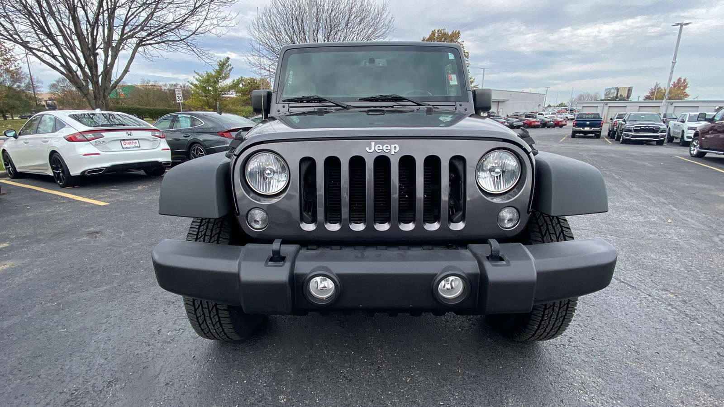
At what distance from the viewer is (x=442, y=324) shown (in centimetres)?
243

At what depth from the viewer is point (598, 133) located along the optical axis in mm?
23141

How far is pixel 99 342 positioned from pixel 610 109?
71483mm

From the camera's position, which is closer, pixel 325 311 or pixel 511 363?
pixel 325 311

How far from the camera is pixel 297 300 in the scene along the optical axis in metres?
1.53

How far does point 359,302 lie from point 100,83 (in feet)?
54.2

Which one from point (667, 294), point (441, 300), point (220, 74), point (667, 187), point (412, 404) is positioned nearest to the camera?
point (441, 300)

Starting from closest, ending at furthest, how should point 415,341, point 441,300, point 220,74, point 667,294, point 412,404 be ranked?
point 441,300 < point 412,404 < point 415,341 < point 667,294 < point 220,74

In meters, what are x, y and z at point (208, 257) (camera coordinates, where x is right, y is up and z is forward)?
(-0.65, -0.23, 1.58)

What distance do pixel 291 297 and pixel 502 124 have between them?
1.57 metres

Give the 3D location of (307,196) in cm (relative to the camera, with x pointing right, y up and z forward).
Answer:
(-26, 3, 179)

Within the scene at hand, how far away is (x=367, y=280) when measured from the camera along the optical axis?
1484mm

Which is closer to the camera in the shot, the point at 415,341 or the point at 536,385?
the point at 536,385

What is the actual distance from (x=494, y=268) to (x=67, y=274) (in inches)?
139

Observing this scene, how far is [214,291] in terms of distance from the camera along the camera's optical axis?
156 cm

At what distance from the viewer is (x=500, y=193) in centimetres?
169

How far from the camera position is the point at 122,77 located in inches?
565

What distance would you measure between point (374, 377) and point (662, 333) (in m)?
1.84

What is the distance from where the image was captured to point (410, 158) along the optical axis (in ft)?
5.56

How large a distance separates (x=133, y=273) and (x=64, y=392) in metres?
1.52

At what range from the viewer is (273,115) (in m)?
2.75

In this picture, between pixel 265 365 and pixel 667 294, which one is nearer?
pixel 265 365

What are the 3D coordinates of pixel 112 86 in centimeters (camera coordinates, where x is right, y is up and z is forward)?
(-945, 443, 1408)
